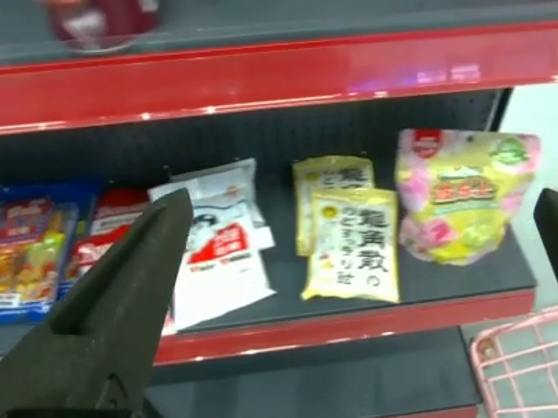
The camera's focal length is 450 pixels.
Q: Where along the depth axis is the yellow-green bag located at (465, 194), counting from the camera (cm)?
A: roughly 59.0 cm
Q: will need to grip the yellow-green bag located at (465, 194), how wide is it
In cm, please.
A: roughly 15.8 cm
